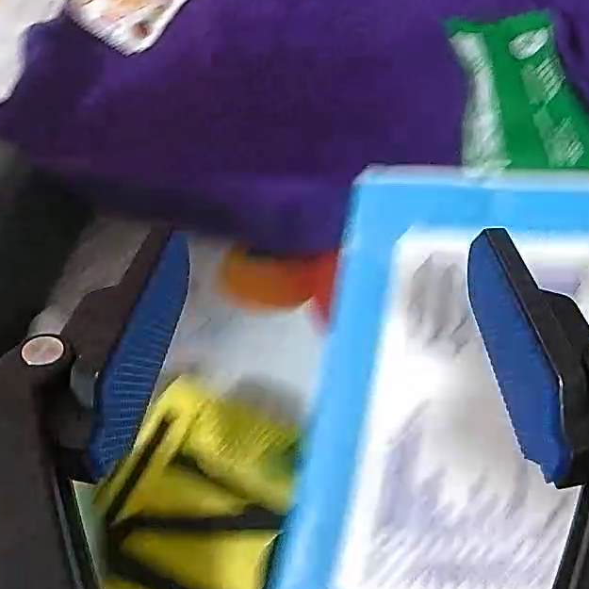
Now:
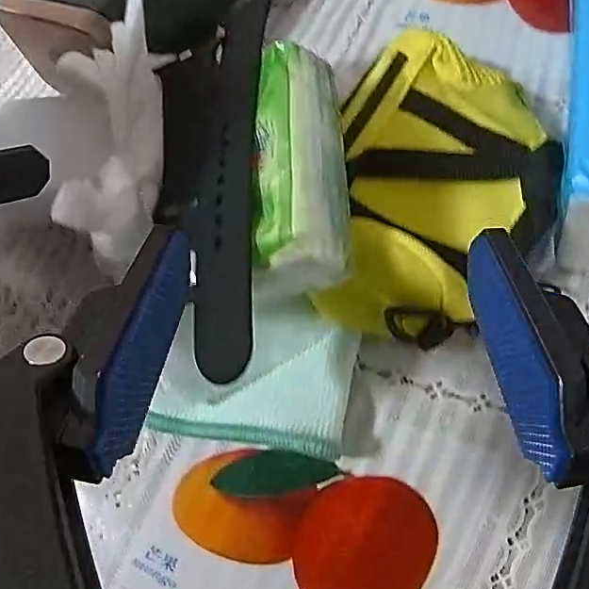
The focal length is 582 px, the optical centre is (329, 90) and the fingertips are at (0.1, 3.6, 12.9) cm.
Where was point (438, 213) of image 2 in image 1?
[209, 565]
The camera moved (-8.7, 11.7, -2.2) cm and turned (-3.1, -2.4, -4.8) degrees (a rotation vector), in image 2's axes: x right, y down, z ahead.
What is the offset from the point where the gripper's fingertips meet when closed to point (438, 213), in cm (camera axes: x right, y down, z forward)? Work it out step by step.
In image 1: (209, 565)
Lens distortion: too large to triangulate
Depth ≈ 18.4 cm
Right of the camera ≈ 3.6 cm
Down from the camera ≈ 4.0 cm
From the fingertips = (right, down, depth) − fingertips = (3.6, 4.0, 18.4) − (0.1, 3.6, 12.9) = (3.5, 0.4, 5.5) cm
Would closing now pinch that exact spot? no
